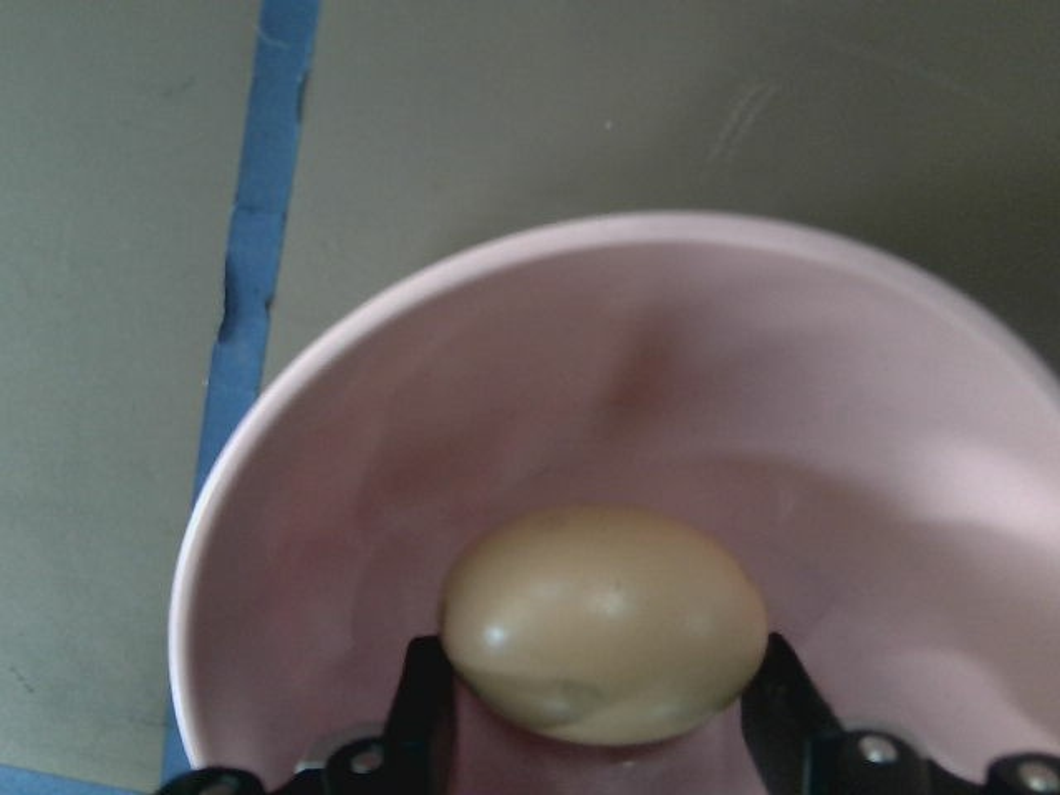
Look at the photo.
### I'm about to grab the egg. How wide is it? A rough figure will do.
4 centimetres

### How long is the egg from one end to the other? A rough figure will do.
6 centimetres

### What's the as-the-crow-flies distance from the pink bowl at (764, 381) to the egg at (602, 625)? A rough figure will do.
5 centimetres

